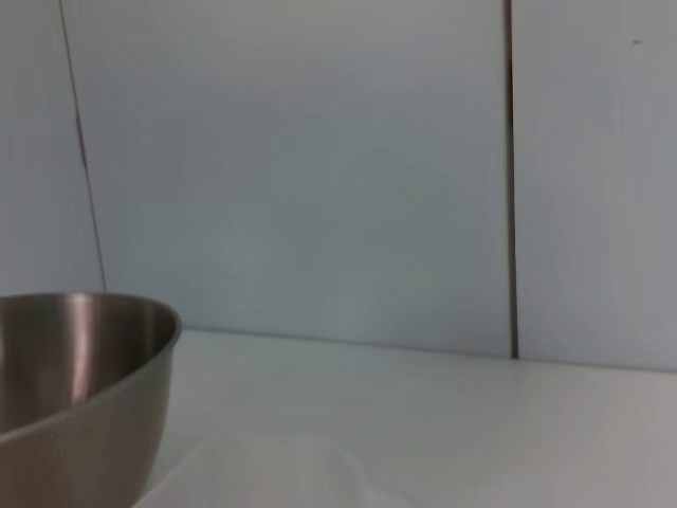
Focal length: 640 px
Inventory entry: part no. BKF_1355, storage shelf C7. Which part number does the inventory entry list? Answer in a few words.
BKF_1355

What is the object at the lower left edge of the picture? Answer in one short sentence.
It is a metal bowl.

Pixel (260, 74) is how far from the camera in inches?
19.9 inches

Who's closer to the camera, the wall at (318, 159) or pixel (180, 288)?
The wall at (318, 159)

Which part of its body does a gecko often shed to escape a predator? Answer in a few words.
Its tail

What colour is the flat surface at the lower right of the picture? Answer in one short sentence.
The flat surface is white.

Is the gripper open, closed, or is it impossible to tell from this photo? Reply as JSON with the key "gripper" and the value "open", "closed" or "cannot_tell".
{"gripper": "cannot_tell"}

